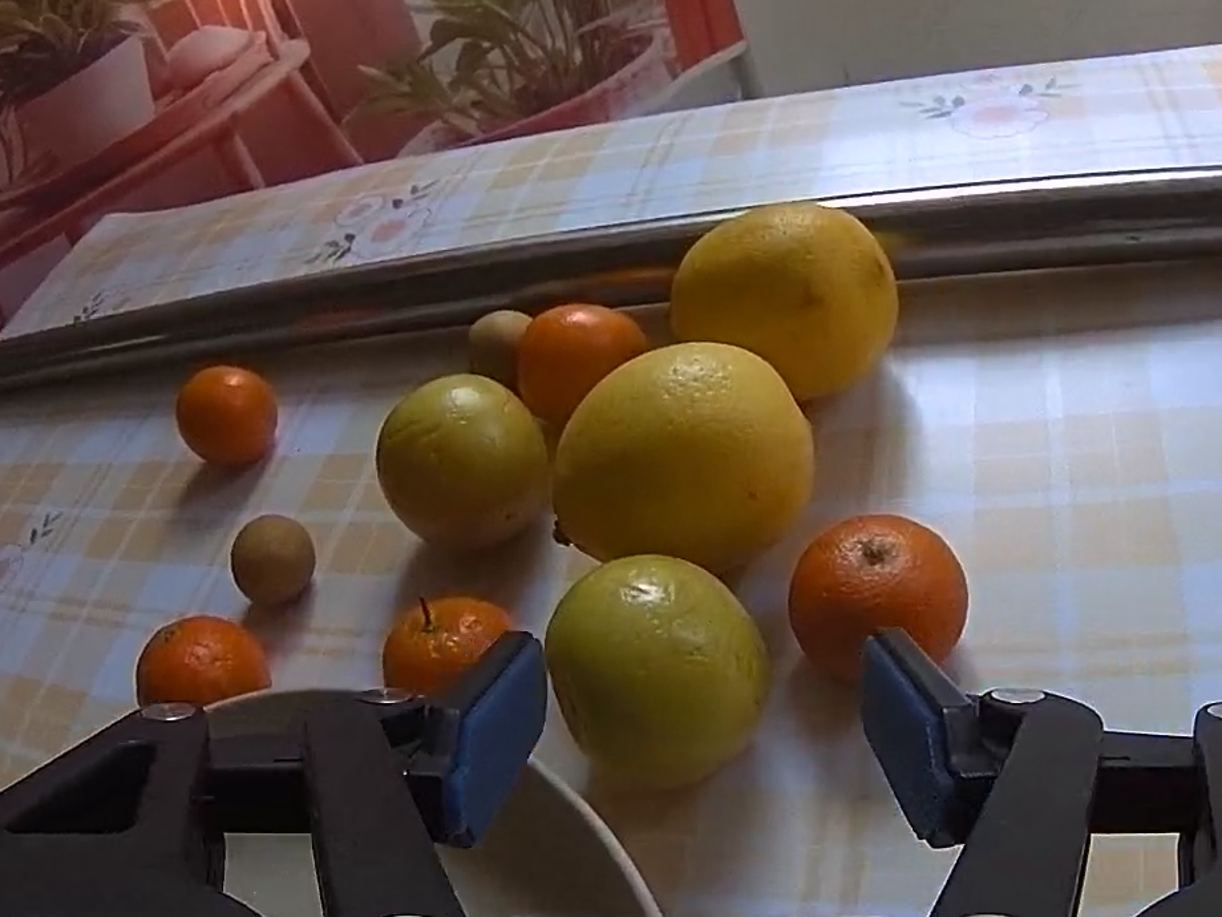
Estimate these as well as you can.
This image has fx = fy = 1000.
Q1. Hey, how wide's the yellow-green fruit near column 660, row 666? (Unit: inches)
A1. 1.7 in

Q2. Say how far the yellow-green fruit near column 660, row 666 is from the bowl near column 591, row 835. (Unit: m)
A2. 0.035 m

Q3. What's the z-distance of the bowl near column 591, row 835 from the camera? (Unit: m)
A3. 0.174 m

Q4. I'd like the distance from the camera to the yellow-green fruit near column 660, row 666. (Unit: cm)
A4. 18.4 cm

